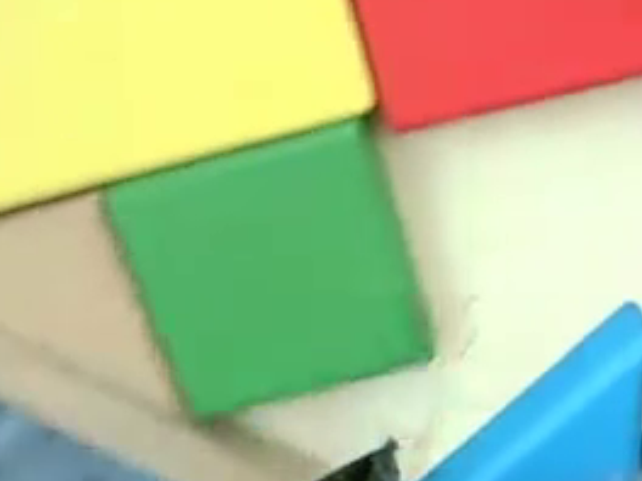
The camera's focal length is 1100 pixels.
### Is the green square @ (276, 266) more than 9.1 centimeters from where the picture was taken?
Yes.

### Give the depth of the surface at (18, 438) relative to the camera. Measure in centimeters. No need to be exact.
Its depth is about 17 centimeters.

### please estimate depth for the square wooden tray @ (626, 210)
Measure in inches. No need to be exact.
That's 6 inches.

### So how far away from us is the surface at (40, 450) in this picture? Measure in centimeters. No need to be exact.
That's 17 centimeters.

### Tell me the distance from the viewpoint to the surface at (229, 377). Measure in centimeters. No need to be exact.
It's about 15 centimeters away.

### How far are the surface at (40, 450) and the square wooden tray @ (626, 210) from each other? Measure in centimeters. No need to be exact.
9 centimeters or so.

